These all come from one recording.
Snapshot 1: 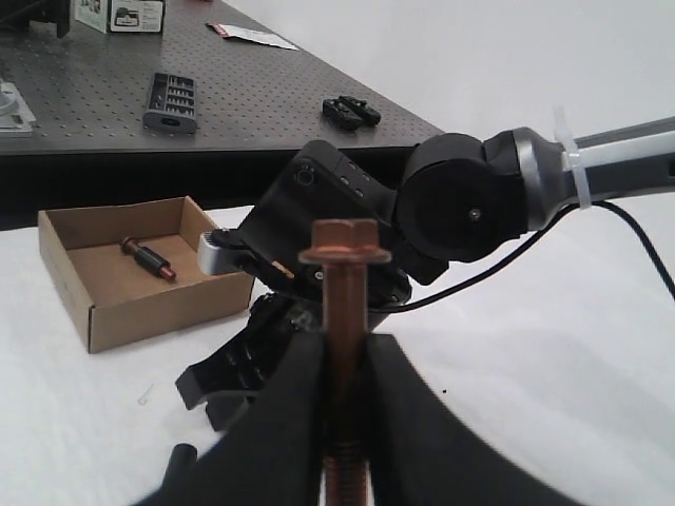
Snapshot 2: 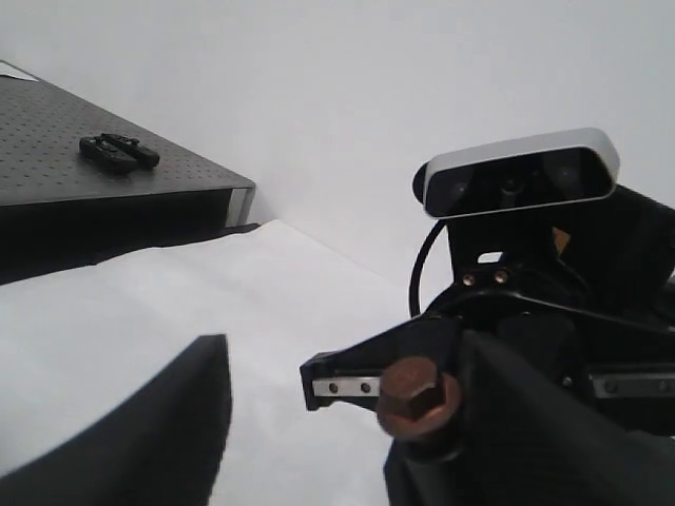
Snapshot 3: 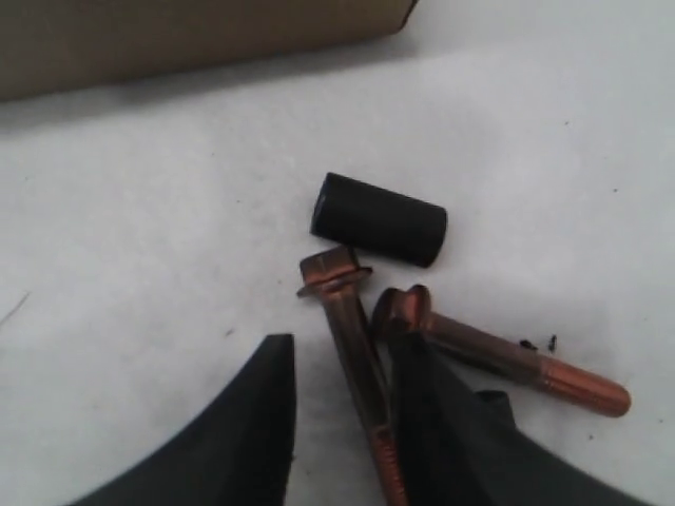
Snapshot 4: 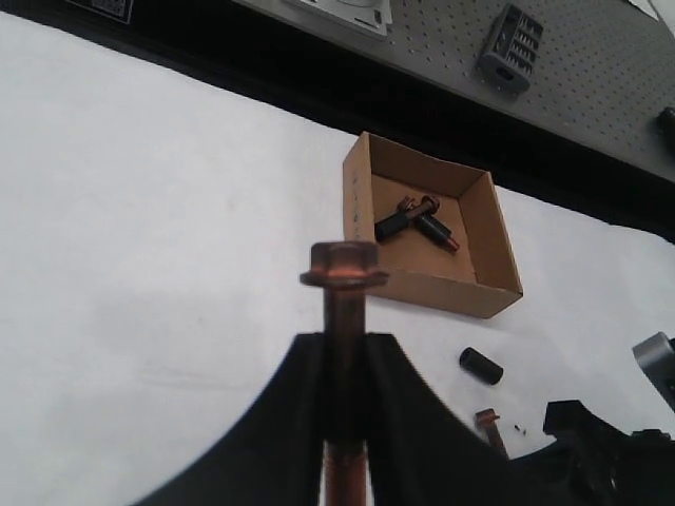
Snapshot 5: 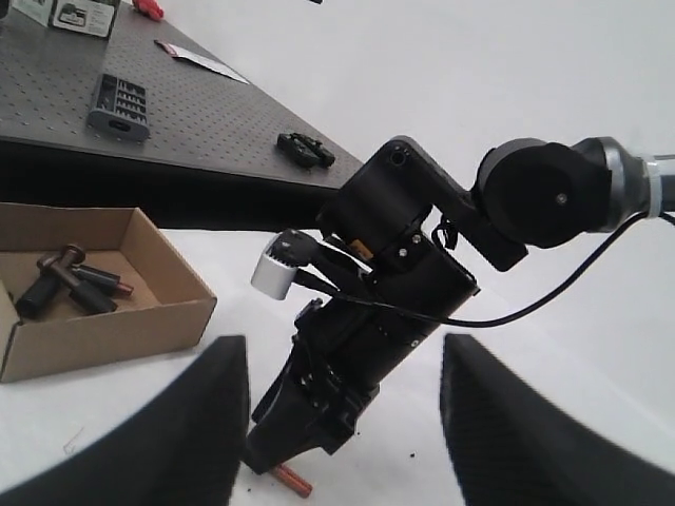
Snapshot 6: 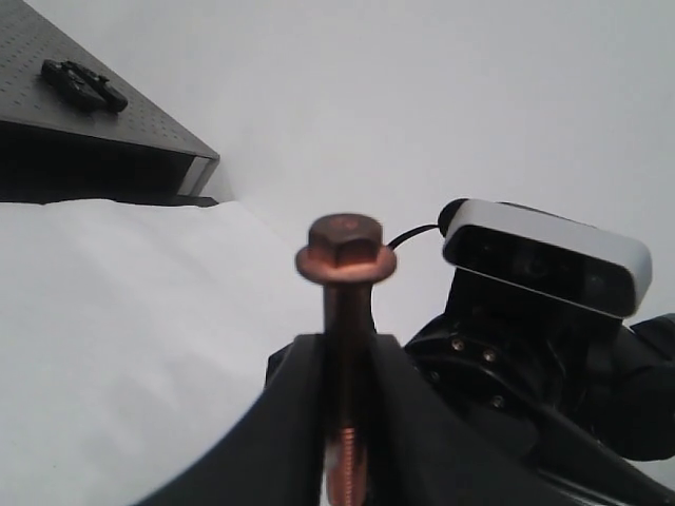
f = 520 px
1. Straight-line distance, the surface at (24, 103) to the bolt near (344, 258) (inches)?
23 inches
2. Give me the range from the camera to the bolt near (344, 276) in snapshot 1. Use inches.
4 inches
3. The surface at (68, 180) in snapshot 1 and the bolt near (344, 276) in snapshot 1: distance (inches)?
22 inches
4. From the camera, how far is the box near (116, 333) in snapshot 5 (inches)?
14 inches
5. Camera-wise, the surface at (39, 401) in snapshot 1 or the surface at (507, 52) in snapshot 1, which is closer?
the surface at (39, 401) in snapshot 1
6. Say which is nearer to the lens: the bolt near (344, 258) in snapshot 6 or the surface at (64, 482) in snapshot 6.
the bolt near (344, 258) in snapshot 6
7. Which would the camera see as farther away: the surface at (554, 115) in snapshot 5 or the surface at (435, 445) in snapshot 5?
the surface at (554, 115) in snapshot 5
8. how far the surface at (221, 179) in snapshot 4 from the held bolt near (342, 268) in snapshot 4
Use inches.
14 inches
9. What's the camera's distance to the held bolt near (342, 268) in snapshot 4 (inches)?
4 inches
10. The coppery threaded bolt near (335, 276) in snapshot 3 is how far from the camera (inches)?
5 inches
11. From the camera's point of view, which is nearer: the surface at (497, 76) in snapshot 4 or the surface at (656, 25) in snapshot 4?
the surface at (497, 76) in snapshot 4
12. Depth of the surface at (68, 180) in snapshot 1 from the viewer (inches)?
23 inches
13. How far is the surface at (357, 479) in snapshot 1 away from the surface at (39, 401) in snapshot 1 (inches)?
14 inches
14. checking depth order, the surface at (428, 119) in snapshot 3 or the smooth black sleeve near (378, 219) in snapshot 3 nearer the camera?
the smooth black sleeve near (378, 219) in snapshot 3
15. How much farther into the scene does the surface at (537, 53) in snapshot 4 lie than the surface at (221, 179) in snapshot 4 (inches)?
9 inches
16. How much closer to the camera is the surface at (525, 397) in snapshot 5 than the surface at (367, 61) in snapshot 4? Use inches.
18 inches
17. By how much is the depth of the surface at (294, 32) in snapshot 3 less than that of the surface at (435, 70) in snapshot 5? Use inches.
32 inches
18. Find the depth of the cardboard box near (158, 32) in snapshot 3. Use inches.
5 inches
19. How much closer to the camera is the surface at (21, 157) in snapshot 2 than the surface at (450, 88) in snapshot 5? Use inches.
11 inches
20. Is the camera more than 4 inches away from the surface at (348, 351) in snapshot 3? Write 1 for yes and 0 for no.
1
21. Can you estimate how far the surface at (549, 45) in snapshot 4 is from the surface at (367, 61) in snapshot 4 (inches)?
14 inches
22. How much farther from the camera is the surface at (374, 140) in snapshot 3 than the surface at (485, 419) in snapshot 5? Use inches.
3 inches
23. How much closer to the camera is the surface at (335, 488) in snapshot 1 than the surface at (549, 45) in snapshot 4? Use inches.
26 inches
